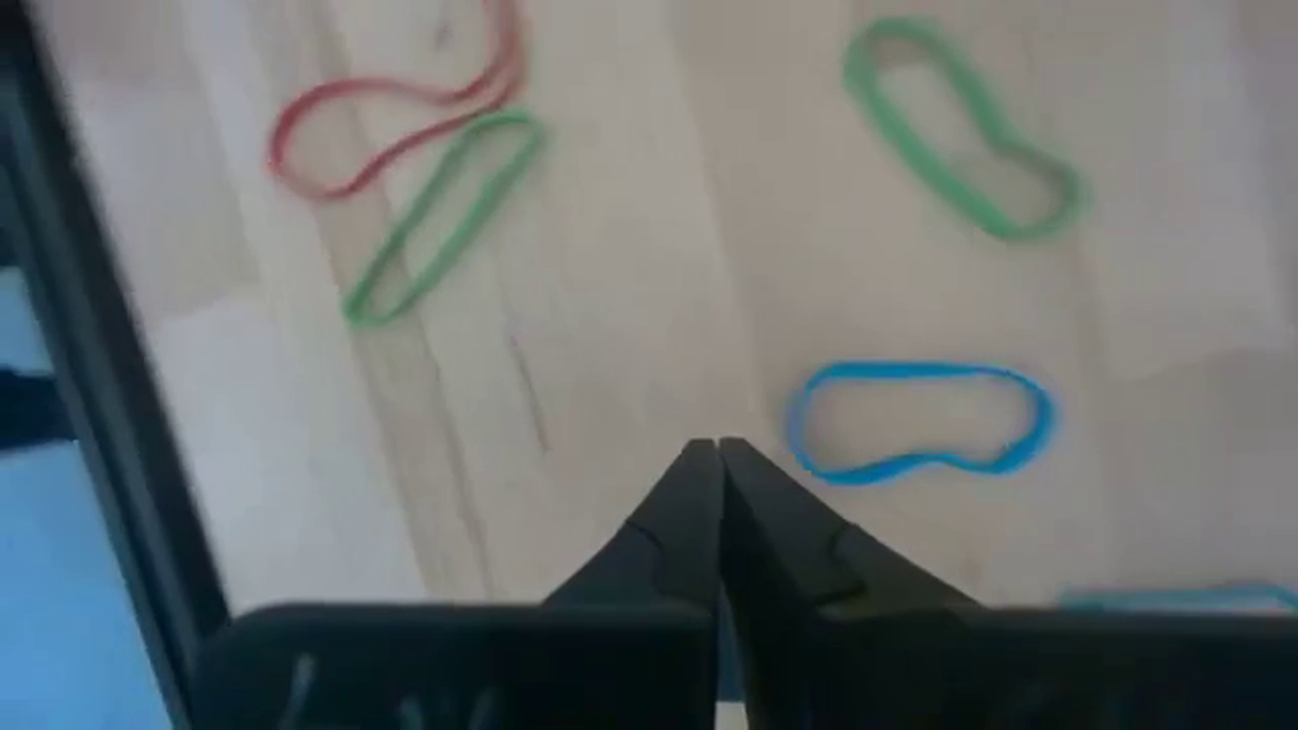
1. What's the green strip seen at (512,118)'s width?
approx. 2.1 centimeters
2. Guess how far the green strip seen at (512,118) is from the lens.
approx. 19.1 centimeters
3. Can you estimate how long the green strip seen at (512,118) is?
approx. 7.9 centimeters
